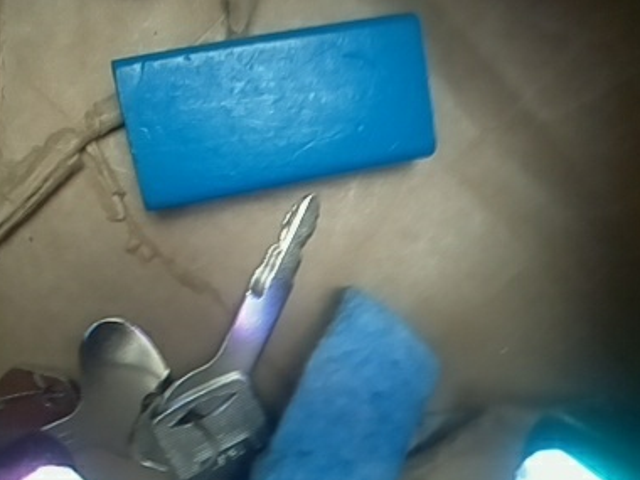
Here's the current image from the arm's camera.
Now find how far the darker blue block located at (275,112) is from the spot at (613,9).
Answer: 0.085 m
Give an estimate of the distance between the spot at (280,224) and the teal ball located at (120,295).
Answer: teal ball not visible
